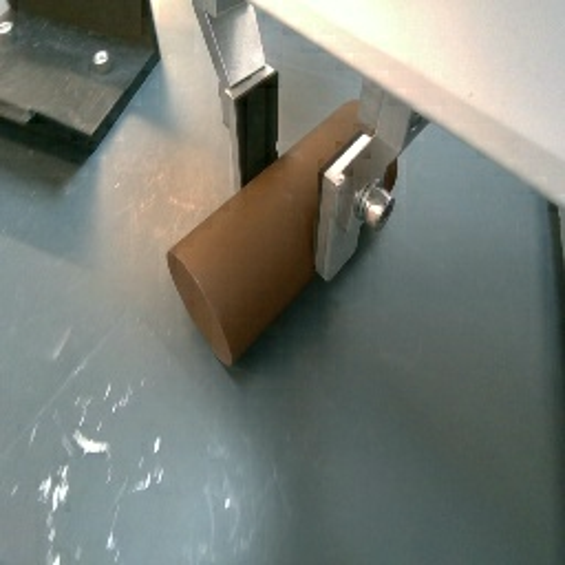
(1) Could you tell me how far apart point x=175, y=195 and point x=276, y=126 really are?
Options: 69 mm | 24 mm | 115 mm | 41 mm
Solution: 69 mm
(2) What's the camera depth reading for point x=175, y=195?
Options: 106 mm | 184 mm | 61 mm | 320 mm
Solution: 184 mm
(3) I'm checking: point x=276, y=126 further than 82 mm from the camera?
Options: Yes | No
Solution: Yes
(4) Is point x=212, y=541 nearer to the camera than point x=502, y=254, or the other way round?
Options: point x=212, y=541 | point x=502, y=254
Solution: point x=212, y=541
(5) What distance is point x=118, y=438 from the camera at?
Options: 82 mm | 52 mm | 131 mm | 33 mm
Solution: 131 mm
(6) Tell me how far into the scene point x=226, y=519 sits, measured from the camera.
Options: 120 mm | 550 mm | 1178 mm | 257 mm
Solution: 120 mm
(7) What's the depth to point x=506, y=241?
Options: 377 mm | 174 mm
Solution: 174 mm
